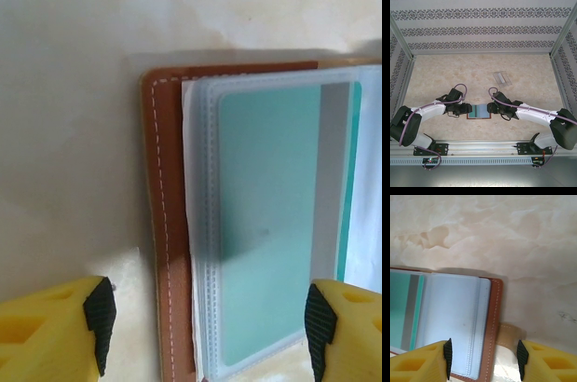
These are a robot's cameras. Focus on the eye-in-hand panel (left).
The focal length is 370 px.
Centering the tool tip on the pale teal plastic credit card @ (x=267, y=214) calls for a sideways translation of 17 mm to the right.
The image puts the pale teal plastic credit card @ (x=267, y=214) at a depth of 109 mm.
